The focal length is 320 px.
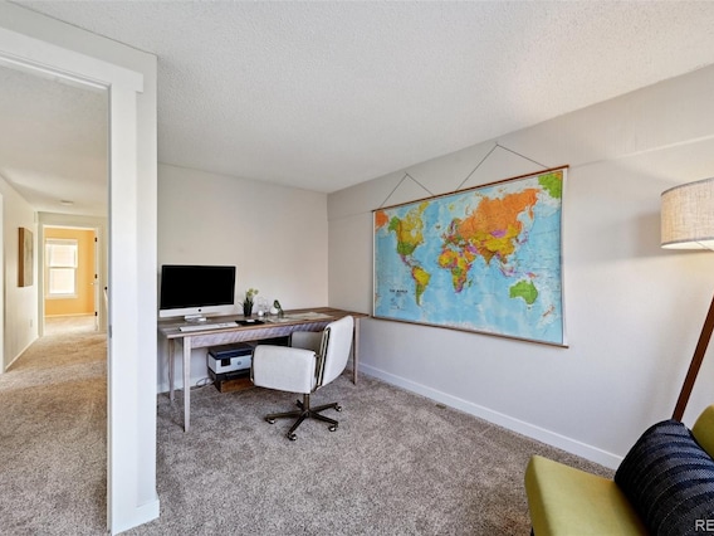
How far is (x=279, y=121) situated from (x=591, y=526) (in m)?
2.68

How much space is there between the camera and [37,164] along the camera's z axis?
3338mm

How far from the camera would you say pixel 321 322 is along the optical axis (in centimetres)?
329

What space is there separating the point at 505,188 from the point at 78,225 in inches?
274

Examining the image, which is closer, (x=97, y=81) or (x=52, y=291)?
(x=97, y=81)

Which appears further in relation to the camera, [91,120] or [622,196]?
[91,120]

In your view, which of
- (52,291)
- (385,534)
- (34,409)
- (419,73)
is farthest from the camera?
(52,291)

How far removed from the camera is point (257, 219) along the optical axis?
3.83 m

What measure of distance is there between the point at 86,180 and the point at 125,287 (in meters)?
3.21

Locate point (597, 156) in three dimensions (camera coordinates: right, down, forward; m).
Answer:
(1.56, -0.72, 1.98)

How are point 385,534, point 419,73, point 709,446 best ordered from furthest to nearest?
point 419,73 > point 385,534 > point 709,446

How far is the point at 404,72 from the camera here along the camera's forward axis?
1.74 m

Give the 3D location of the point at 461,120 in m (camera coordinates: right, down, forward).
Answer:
(0.76, -1.06, 2.27)

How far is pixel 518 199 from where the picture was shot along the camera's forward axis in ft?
7.74

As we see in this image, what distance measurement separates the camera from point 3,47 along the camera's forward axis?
4.45 feet

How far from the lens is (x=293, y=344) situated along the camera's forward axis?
10.0 feet

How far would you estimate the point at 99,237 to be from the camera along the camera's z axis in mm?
6158

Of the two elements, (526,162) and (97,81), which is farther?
(526,162)

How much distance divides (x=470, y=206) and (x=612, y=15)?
1.51 m

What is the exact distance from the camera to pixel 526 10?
4.25ft

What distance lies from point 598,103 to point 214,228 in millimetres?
3510

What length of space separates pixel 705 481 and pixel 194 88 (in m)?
2.81

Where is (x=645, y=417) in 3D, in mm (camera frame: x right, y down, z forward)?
(1708, 880, 1799)
